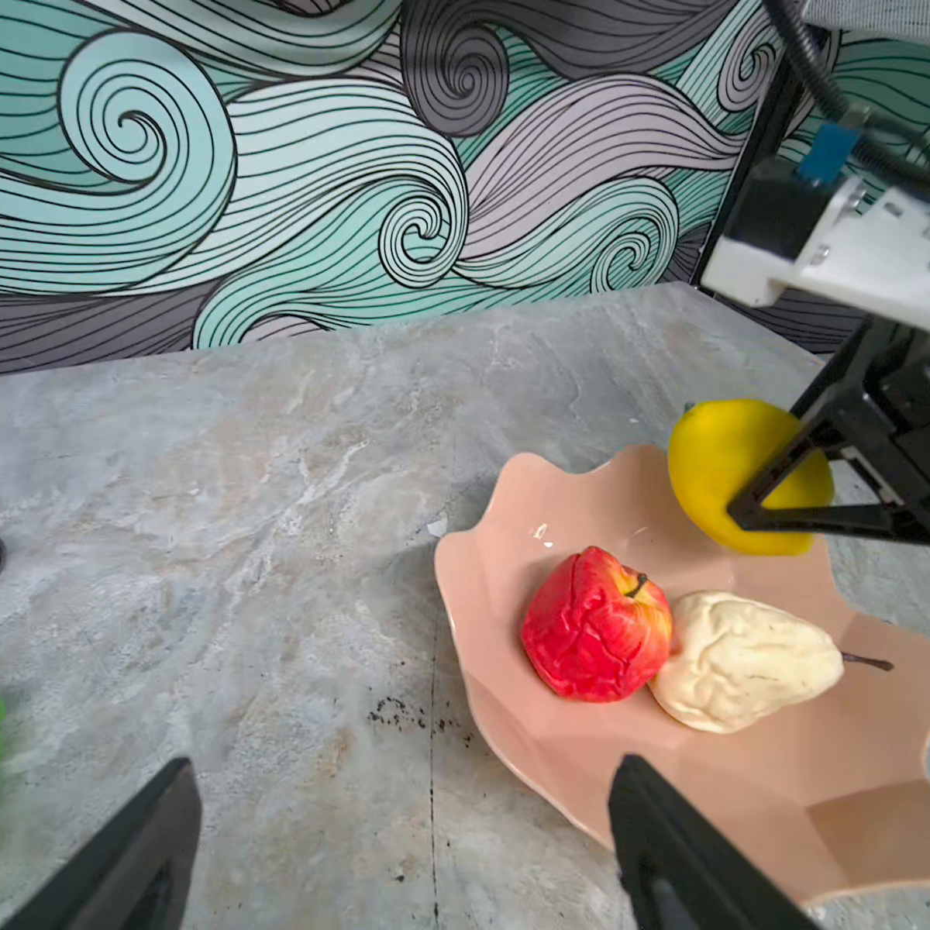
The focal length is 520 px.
If you kept only the pixel columns with index above width / 2, would the lemon near 718,467 still be visible? Answer in JSON. Answer: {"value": "yes"}
If the image is revealed gradually from the bottom up, which of the lemon near 718,467 or the apple near 597,635 appears first? Answer in JSON. Answer: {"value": "the apple"}
